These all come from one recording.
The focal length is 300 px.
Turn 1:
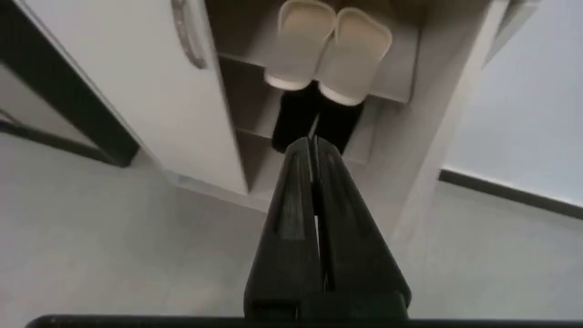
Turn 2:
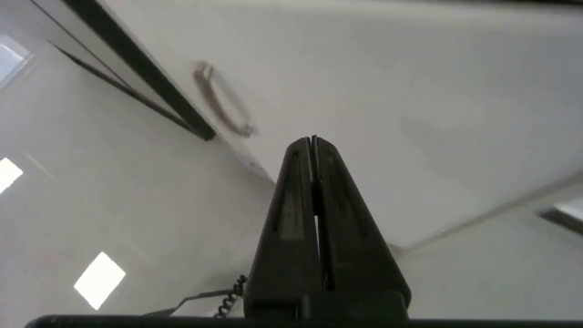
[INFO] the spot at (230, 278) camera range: 91cm.
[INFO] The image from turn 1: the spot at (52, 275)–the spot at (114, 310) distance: 24cm.
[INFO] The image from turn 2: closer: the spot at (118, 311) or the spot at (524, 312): The spot at (524, 312).
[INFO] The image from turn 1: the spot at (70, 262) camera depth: 93cm.
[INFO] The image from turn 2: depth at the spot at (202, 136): 106cm.
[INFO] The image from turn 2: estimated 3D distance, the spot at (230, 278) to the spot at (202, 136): 49cm.
